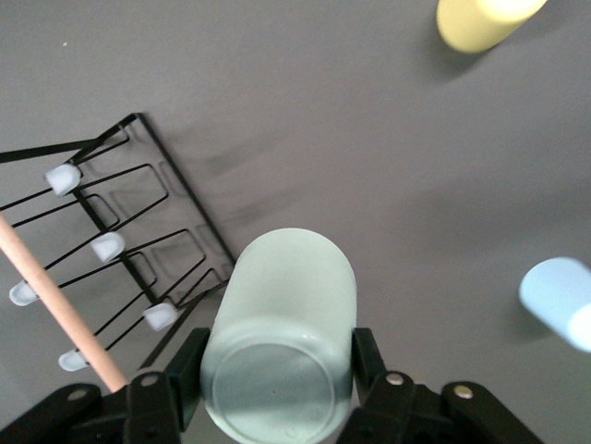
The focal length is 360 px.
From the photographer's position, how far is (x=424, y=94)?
0.37 meters

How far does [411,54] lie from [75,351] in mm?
428

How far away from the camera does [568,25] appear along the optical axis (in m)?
0.34

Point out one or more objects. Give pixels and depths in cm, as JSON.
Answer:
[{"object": "cup", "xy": [282, 324], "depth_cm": 12.1}, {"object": "holder", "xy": [138, 250], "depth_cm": 45.9}]

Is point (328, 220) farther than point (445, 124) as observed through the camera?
Yes

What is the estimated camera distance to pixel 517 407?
1.566 ft

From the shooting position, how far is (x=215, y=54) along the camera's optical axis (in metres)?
0.38

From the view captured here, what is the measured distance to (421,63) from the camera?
14.22 inches

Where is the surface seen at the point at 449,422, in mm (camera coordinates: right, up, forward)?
(42, -56, 99)

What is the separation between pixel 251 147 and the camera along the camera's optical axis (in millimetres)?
406

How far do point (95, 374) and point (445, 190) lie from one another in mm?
557

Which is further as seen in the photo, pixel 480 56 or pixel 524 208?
pixel 524 208

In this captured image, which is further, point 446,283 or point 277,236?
point 446,283

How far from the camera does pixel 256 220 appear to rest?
1.417 ft

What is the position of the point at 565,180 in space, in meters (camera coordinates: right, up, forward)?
(0.289, 0.046, 0.382)

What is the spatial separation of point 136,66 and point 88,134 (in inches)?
4.02

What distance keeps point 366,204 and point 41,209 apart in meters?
0.41

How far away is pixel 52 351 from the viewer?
0.53 metres
